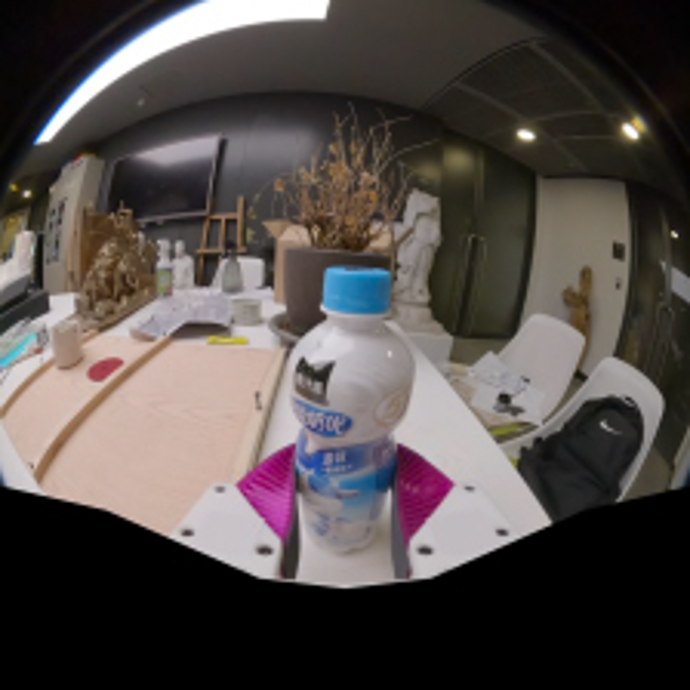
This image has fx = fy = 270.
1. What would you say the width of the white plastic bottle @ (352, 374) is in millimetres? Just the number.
42
